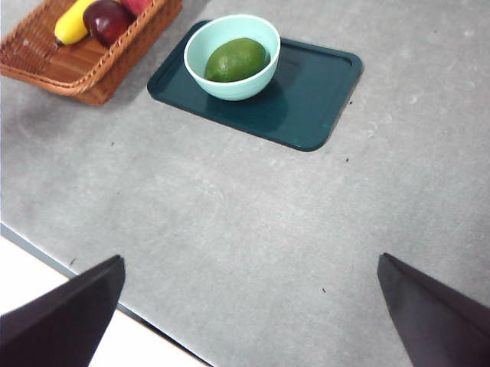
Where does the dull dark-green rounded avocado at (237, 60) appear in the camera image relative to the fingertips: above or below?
The dull dark-green rounded avocado at (237, 60) appears above the fingertips in the camera image.
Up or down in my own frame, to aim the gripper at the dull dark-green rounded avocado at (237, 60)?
Move the gripper up.
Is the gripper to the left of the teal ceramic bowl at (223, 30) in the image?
no
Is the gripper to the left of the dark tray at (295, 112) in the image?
yes
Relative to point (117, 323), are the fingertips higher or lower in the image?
The fingertips are higher in the image.
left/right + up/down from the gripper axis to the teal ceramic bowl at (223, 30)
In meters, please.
It's 0.036 meters to the left and 0.094 meters up in the gripper's frame.
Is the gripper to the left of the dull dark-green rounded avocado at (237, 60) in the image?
no
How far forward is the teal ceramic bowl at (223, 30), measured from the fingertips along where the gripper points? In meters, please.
Close to 0.399 meters.
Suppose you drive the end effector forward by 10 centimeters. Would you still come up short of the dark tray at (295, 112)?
yes
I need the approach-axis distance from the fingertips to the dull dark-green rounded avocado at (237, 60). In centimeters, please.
That'd be 34.7 centimeters.
